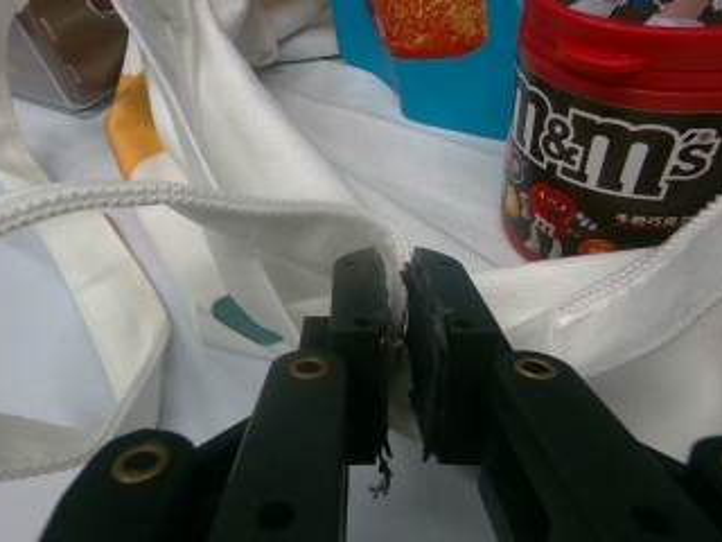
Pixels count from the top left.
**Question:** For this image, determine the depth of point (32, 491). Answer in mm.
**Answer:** 123

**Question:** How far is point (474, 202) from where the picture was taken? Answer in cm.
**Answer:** 17.3

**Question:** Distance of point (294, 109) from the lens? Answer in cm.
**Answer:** 22.7

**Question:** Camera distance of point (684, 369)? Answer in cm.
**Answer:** 9.9

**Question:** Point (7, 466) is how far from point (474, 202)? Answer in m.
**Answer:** 0.147

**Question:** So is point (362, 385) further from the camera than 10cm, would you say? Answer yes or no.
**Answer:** No

